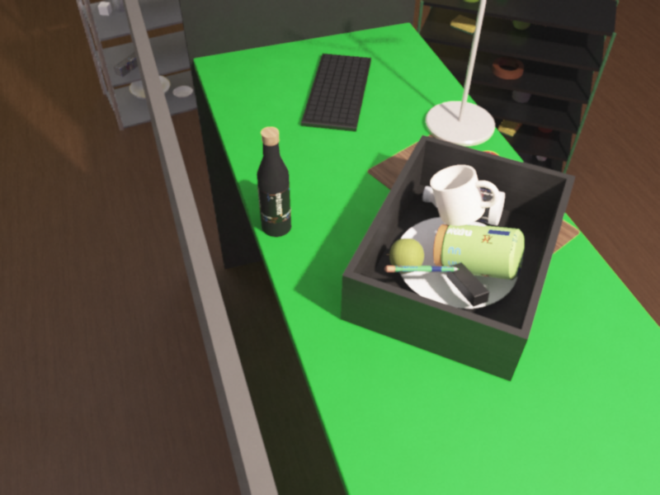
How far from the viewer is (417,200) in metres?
1.34

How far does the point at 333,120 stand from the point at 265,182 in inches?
15.49

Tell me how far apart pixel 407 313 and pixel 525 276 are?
288 millimetres

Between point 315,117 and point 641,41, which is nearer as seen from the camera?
point 315,117

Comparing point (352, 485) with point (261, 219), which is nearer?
point (352, 485)

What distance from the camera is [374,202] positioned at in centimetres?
134.1

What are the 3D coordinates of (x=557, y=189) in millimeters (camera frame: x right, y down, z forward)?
(430, -110, 1236)

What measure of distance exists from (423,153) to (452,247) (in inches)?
9.80

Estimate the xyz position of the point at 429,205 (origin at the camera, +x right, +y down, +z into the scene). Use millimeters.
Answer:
(202, -85, 1328)

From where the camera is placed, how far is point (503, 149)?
1.46m

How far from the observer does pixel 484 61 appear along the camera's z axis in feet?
8.17

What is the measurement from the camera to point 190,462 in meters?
1.83

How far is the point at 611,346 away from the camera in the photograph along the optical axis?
3.632ft

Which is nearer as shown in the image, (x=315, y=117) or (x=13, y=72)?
(x=315, y=117)

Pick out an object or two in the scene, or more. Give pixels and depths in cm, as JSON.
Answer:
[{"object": "pen", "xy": [419, 269], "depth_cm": 107.7}, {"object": "jar", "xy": [480, 249], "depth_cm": 111.7}]

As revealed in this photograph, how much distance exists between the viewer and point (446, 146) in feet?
4.18

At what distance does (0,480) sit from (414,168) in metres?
1.43

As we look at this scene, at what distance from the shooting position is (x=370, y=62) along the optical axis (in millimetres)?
1674
